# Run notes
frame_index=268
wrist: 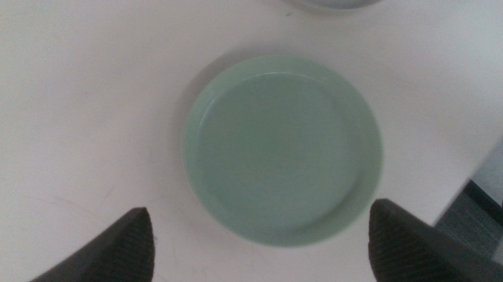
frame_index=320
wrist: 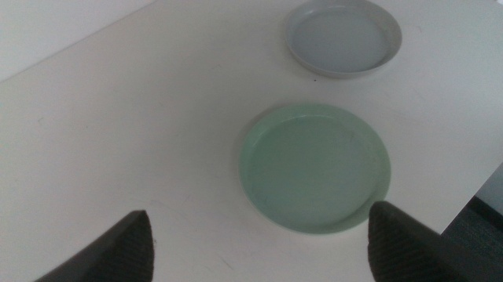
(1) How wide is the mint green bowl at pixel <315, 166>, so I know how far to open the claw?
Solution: 19.7 cm.
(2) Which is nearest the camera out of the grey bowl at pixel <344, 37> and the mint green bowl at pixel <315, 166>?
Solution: The mint green bowl.
